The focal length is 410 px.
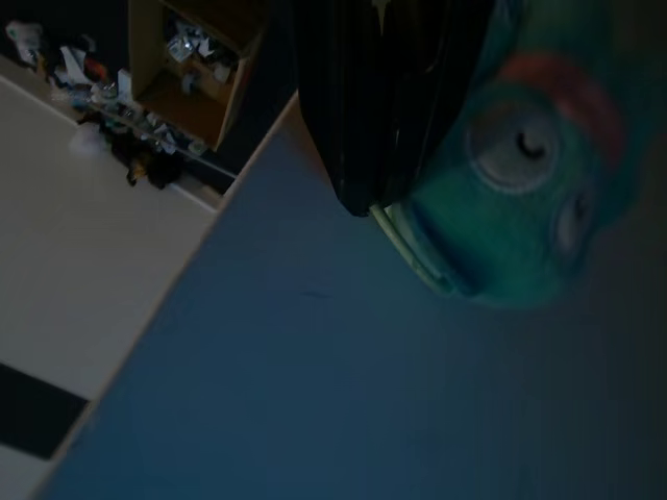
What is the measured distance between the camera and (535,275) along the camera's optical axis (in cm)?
10.7

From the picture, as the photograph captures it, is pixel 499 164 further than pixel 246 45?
No

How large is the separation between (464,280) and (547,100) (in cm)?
4.8

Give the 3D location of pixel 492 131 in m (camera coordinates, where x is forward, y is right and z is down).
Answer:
(0.102, 0.038, -0.030)

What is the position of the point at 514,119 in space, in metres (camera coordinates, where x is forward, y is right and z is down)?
(0.102, 0.043, -0.033)

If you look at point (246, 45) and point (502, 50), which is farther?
point (246, 45)

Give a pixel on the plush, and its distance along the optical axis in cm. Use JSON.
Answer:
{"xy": [526, 156], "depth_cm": 10.1}

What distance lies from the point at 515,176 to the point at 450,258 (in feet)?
0.082

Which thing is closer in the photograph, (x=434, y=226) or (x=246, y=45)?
(x=434, y=226)

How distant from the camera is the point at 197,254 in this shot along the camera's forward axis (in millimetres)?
106

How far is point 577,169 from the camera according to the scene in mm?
104

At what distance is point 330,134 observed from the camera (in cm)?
7.9

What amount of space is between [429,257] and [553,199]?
3.3cm

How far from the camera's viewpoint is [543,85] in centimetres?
10.4

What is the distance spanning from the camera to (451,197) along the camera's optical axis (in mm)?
104

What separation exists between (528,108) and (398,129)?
4.4 centimetres

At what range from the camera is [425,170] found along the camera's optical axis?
10.4cm

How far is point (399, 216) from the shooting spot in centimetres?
10.7
